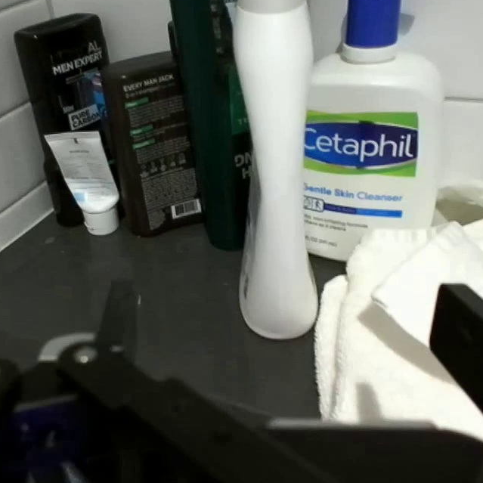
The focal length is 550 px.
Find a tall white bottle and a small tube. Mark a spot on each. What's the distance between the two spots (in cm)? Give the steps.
Tall white bottle: pixel (278, 159), depth ≈ 27.6 cm
Small tube: pixel (90, 182), depth ≈ 45.4 cm
Gap across the image ≈ 12.4 cm
Depth gap = 45.4 − 27.6 = 17.8 cm
Total distance = √(gap across the image² + depth gap²) = √(12.4² + 17.8²) = 21.7 cm
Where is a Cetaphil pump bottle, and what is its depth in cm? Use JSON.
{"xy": [365, 153], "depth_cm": 35.1}
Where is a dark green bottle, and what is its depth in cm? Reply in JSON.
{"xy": [222, 122], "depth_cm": 36.6}
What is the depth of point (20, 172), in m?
0.47
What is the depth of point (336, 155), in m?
0.36
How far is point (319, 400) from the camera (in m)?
0.31
